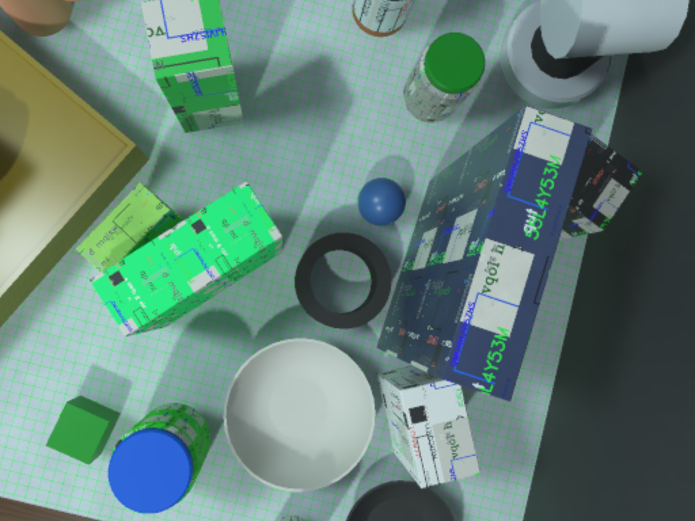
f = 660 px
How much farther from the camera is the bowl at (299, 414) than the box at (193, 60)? 18.0 cm.
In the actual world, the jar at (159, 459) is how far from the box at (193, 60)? 37.4 cm.
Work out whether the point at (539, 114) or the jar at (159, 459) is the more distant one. The jar at (159, 459).
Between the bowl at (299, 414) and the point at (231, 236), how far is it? 28.8 cm.
